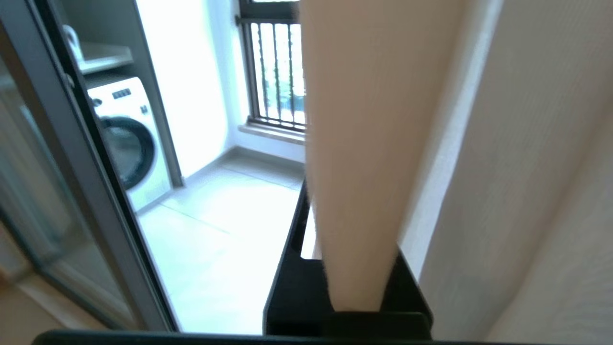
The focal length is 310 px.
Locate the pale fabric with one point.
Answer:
(354, 167)

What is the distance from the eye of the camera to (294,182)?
240.8 cm

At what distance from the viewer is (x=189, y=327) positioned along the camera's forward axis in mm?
1388
